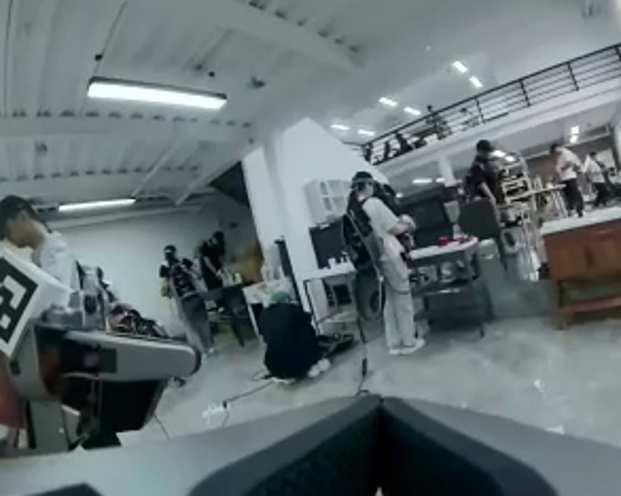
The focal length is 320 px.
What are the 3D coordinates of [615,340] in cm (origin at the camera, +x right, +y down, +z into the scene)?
(204.6, 68.6, 153.8)

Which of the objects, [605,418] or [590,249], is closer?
[605,418]

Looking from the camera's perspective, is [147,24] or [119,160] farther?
[119,160]

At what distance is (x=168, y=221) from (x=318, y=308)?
3186 millimetres

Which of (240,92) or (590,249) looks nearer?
(590,249)

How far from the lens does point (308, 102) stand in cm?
385.4

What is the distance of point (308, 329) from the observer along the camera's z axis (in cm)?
299.8

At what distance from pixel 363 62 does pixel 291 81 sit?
0.947 metres

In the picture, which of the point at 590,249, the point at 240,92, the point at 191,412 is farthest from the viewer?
the point at 240,92

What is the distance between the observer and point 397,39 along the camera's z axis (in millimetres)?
2909

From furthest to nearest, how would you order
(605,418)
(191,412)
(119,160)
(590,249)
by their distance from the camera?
(119,160) → (191,412) → (590,249) → (605,418)

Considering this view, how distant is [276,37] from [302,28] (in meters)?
0.351

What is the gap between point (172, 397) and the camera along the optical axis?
10.723 feet

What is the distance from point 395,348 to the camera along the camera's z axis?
2.881m

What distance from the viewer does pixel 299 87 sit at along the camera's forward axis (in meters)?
3.885

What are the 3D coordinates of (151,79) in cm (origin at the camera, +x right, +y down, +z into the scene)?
(-165.3, -164.3, 290.2)

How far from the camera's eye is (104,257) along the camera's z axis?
510.2 centimetres

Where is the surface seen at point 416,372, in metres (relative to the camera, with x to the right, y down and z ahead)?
(0.813, 1.003, 2.359)

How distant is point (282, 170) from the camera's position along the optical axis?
14.839 ft

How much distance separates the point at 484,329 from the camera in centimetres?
267.9

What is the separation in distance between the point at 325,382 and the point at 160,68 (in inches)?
129.51

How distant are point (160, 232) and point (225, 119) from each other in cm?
241.8

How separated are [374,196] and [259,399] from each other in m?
2.072
